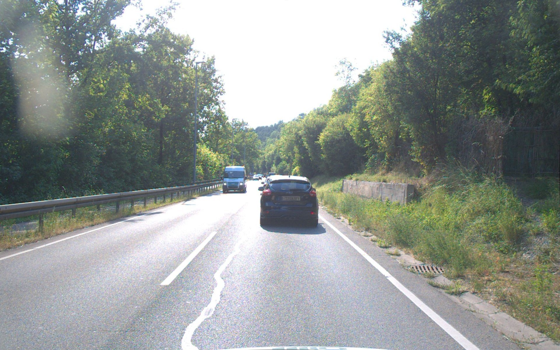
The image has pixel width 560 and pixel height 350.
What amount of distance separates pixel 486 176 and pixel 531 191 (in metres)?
1.09

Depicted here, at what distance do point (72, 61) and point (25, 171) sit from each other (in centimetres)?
1178

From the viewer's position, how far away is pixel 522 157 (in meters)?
13.0

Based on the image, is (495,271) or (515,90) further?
(515,90)

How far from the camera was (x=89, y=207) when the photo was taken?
602 inches

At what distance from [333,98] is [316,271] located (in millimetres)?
47066

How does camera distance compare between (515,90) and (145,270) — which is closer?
(145,270)

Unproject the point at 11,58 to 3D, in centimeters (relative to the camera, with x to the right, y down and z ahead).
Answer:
(-1030, -410, 1776)

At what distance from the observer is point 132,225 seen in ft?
46.3

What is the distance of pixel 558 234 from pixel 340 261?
412cm

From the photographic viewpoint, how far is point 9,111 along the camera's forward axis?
16.7 meters

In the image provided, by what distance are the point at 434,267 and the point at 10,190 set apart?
655 inches

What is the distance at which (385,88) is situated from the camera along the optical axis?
2036cm

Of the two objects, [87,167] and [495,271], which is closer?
[495,271]

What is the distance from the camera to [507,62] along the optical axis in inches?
577

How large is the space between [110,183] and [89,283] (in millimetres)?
21715

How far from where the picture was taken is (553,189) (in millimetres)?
10879

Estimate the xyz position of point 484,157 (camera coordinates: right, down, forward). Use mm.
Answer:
(5293, -371, 12452)

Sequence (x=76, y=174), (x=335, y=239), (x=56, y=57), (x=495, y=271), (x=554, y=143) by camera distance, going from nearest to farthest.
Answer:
1. (x=495, y=271)
2. (x=335, y=239)
3. (x=554, y=143)
4. (x=56, y=57)
5. (x=76, y=174)

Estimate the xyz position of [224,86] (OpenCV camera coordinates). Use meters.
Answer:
(-7.32, -9.89, 56.94)

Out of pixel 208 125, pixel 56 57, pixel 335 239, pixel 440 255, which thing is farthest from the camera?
pixel 208 125

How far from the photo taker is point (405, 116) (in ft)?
60.0

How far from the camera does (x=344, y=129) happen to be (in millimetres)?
44164
